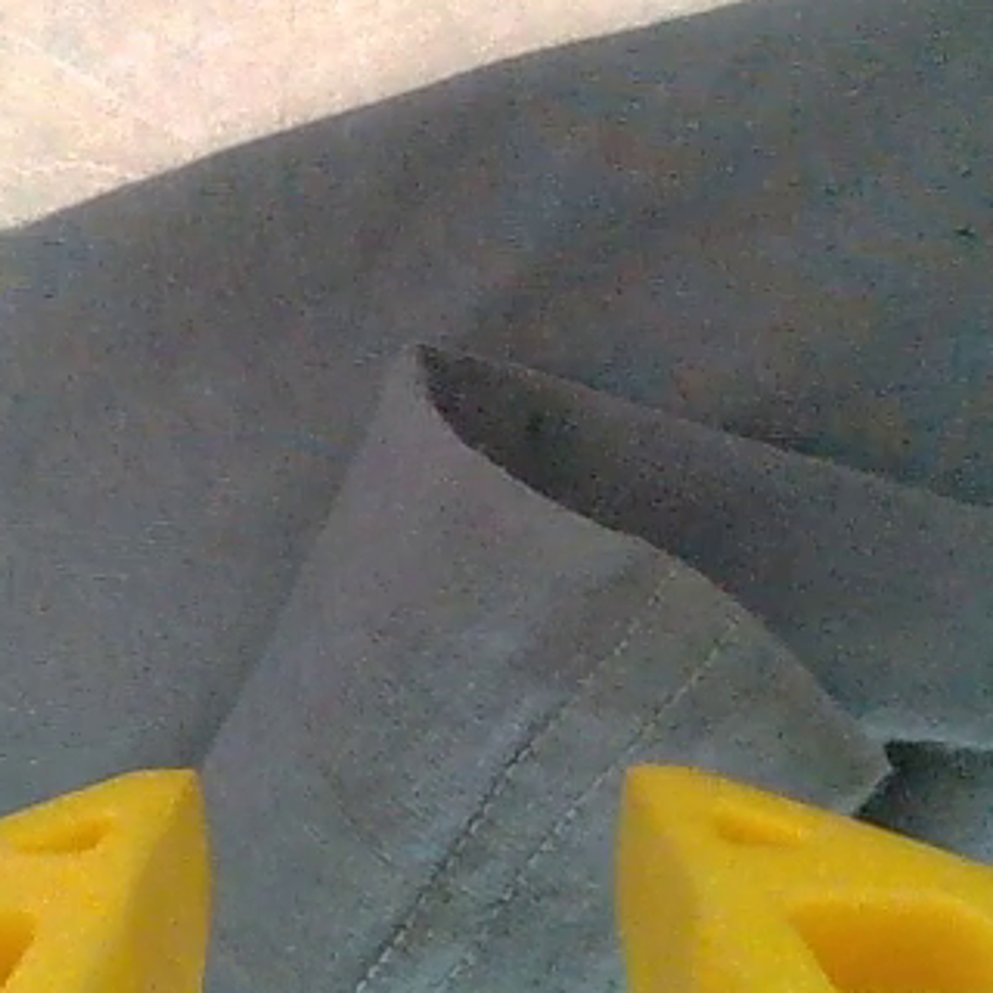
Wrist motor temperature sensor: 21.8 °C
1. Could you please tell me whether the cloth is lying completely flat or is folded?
It is folded.
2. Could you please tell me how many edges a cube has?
Twelve edges.
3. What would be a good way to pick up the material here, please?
Gently pinch a raised fold between the fingers and lift it slowly.
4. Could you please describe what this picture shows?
A piece of dark grey fabric with stitched seams lies on a pale surface, with two yellow gripper fingers in front of it.
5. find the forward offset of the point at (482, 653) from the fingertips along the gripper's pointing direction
0.029 m.
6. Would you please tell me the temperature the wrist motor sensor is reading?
The wrist motor temperature sensor reads 21.8 °C.
